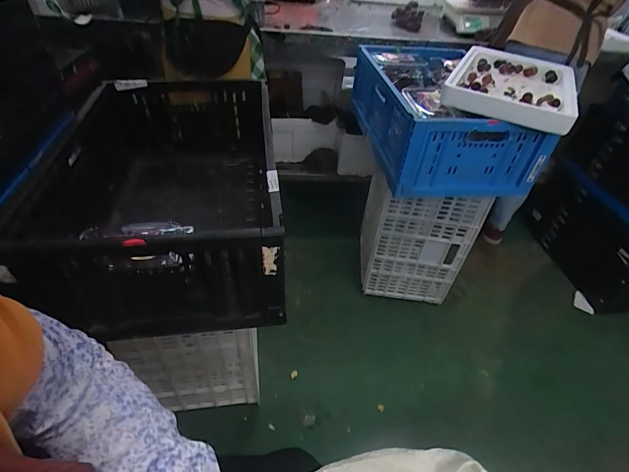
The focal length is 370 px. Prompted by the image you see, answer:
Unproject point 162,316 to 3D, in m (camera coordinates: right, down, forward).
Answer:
(-0.257, 0.137, 0.622)

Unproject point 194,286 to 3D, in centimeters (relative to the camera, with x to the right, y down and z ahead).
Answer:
(-19.1, 8.1, 58.5)

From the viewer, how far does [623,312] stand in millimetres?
1649

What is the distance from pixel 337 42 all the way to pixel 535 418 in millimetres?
1582

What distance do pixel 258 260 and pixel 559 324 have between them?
5.095ft

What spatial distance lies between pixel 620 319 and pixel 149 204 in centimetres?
197.0

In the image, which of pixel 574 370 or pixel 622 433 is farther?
pixel 574 370

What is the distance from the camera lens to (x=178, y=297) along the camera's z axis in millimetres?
597

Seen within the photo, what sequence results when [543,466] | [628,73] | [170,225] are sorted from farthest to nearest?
[628,73], [543,466], [170,225]

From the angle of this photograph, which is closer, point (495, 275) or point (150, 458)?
point (150, 458)

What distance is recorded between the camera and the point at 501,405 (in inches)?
48.81

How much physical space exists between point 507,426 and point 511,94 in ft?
3.379

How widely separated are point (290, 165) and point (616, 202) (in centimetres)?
149.9

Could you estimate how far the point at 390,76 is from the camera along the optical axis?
4.424 ft

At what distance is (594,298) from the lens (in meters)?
1.673

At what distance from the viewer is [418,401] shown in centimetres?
123.9

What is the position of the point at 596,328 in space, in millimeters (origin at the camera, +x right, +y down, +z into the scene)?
(1224, 399, 1587)

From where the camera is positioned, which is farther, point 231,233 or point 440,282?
point 440,282

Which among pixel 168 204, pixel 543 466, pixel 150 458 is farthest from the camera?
pixel 543 466

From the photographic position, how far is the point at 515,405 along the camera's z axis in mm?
1243

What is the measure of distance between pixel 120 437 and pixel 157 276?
0.267 meters

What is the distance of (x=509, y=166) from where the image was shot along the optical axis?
1015 millimetres

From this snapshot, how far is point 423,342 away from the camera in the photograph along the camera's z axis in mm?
1389
